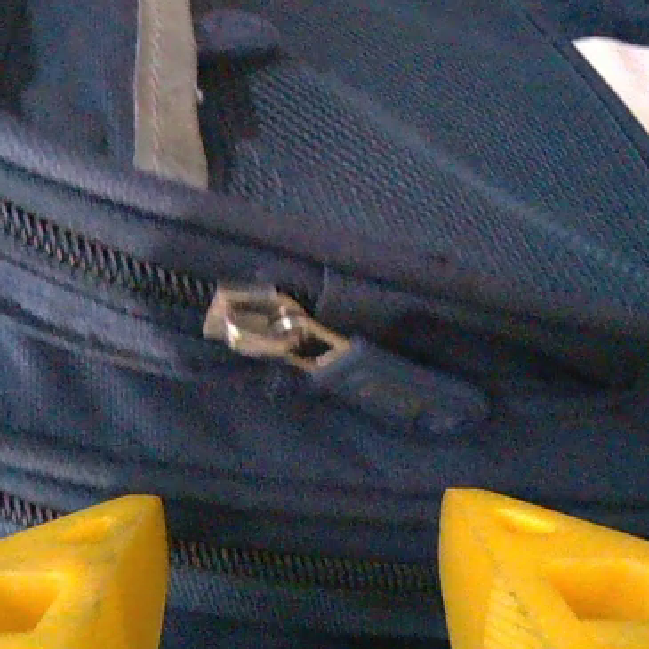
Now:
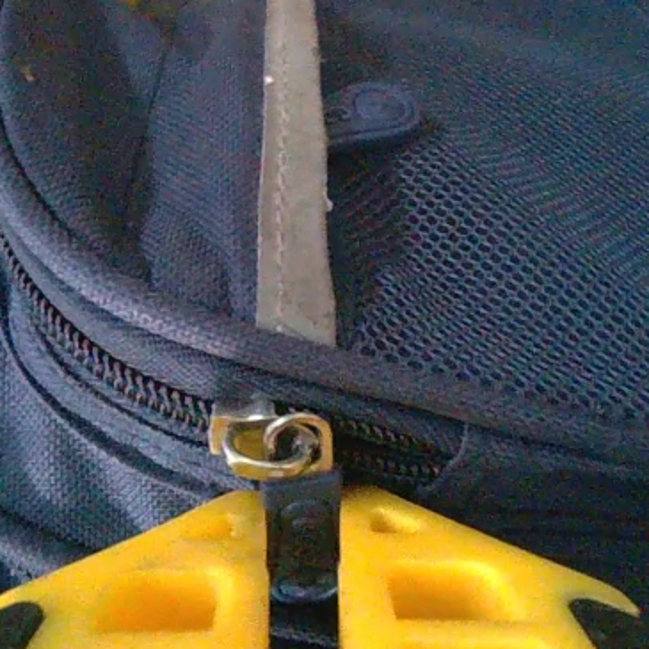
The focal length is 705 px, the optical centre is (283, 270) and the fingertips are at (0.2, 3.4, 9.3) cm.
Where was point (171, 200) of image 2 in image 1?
[51, 71]
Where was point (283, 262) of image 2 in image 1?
[159, 126]
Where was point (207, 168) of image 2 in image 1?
[84, 54]
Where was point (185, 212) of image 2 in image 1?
[65, 81]
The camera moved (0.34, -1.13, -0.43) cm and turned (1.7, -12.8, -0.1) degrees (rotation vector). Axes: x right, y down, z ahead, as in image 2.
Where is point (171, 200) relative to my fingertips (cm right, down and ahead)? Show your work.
Match in image 1: (51, 71)
Lens distortion: small
Corrected for the turn = (51, 71) rotated by (-1.7, 12.8, 0.1) degrees = (218, 102)
Shift in y = 102 - 200 = -98 px
Pixels from centre = 102 - 270 = -168 px
Depth = (focal length * move down - pixels from centre * move ahead) / shift = (705 * (-1.13) - (-168) * (-0.43)) / (-98) = (-796.65 - 72.24) / (-98) = -868.89 / (-98) = 8.9 cm
Right of the camera = (x - centre x) * depth / focal length = (171 - 283) * 8.9 / 705 = -1.4 cm
Down from the camera = (y - centre y) * depth / focal length = (200 - 270) * 8.9 / 705 = -0.9 cm
From the fingertips = (right, down, depth) - fingertips = (-1.4, -0.9, 8.9) - (0.2, 3.4, 9.3) = (-1.6, -4.3, -0.4) cm
Between the fingers? no
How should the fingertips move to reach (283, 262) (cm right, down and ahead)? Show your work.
Match in image 1: (159, 126)
Lens distortion: small
Corrected for the turn = (159, 126) rotated by (-1.7, 12.8, 0.1) degrees = (318, 150)
Shift in y = 150 - 262 = -112 px
Pixels from centre = 150 - 270 = -120 px
Depth = (focal length * move down - pixels from centre * move ahead) / shift = (705 * (-1.13) - (-120) * (-0.43)) / (-112) = (-796.65 - 51.6) / (-112) = -848.25 / (-112) = 7.6 cm
Right of the camera = (x - centre x) * depth / focal length = (283 - 283) * 7.6 / 705 = 0.0 cm
Down from the camera = (y - centre y) * depth / focal length = (262 - 270) * 7.6 / 705 = -0.1 cm
From the fingertips = (right, down, depth) - fingertips = (0.0, -0.1, 7.6) - (0.2, 3.4, 9.3) = (-0.2, -3.5, -1.7) cm
Between the fingers? no
